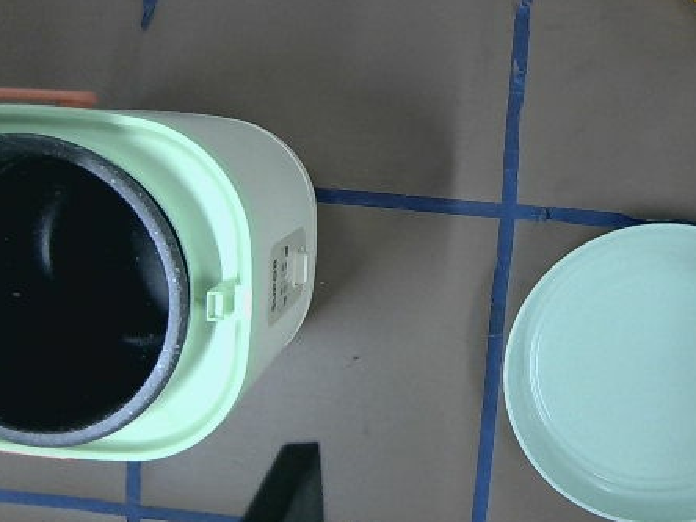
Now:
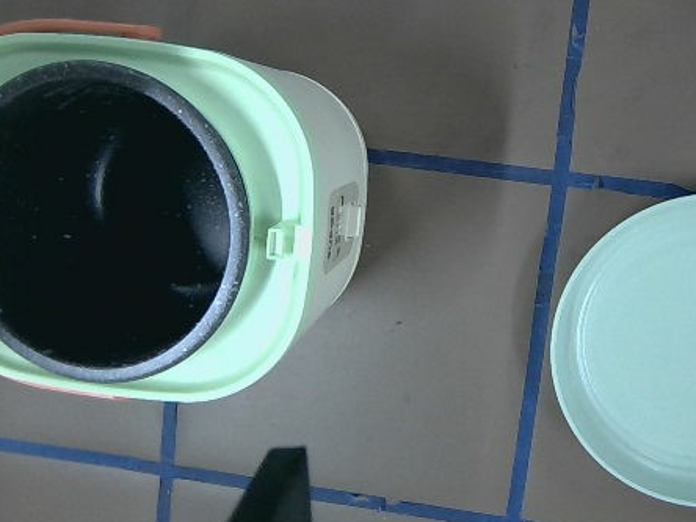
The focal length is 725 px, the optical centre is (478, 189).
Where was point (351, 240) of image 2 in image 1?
[299, 286]
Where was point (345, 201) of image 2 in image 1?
[290, 250]
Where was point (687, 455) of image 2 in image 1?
[642, 476]
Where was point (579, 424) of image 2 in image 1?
[535, 450]
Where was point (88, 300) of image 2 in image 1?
[38, 358]
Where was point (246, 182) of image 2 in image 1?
[184, 246]
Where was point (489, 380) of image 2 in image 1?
[447, 410]
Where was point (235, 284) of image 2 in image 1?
[177, 347]
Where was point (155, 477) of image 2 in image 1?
[122, 518]
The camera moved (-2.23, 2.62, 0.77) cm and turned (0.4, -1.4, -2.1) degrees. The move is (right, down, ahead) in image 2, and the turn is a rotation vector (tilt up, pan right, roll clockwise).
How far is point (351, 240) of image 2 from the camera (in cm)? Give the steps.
Same point in image 1: (299, 286)
Lens distortion: small
With the camera's turn undone = (299, 286) rotated by (-0.4, 1.4, 2.1) degrees = (314, 284)
Parallax in y = 284 − 240 = 44 px
Pixels from centre = 284 − 189 = 95 px
Depth = (focal length × move down − pixels from centre × move ahead) / parallax = (725 × 2.62 − 95 × 0.77) / 44 = (1899.5 − 73.15) / 44 = 1826.35 / 44 = 41.5 cm
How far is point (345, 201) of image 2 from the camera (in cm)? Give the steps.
Same point in image 1: (290, 250)
Lens distortion: small
With the camera's turn undone = (290, 250) rotated by (-0.4, 1.4, 2.1) degrees = (307, 248)
Parallax in y = 248 − 201 = 47 px
Pixels from centre = 248 − 189 = 59 px
Depth = (focal length × move down − pixels from centre × move ahead) / parallax = (725 × 2.62 − 59 × 0.77) / 47 = (1899.5 − 45.43) / 47 = 1854.07 / 47 = 39.4 cm
